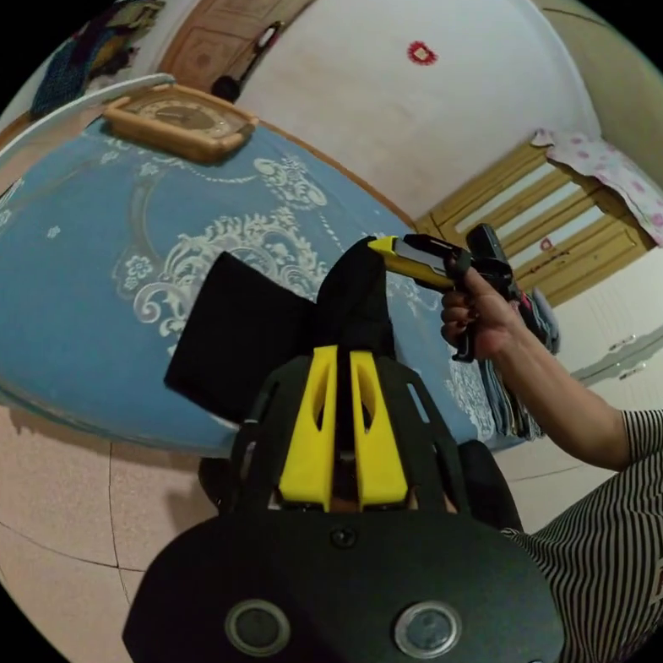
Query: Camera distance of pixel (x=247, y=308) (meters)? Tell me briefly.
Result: The camera sees pixel (x=247, y=308) at a depth of 0.40 m.
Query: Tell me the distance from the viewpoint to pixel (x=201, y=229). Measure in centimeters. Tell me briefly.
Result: From where the picture was taken, pixel (x=201, y=229) is about 43 cm away.
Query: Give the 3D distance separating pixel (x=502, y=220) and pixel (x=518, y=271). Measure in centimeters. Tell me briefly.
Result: The direct distance between pixel (x=502, y=220) and pixel (x=518, y=271) works out to 73 cm.
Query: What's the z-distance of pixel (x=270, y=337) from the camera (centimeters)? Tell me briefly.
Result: The camera is separated from pixel (x=270, y=337) by 41 cm.
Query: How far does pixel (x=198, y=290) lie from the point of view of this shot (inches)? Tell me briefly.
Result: The estimated depth of pixel (x=198, y=290) from the camera is 15 in.
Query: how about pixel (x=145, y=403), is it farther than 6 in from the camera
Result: Yep.
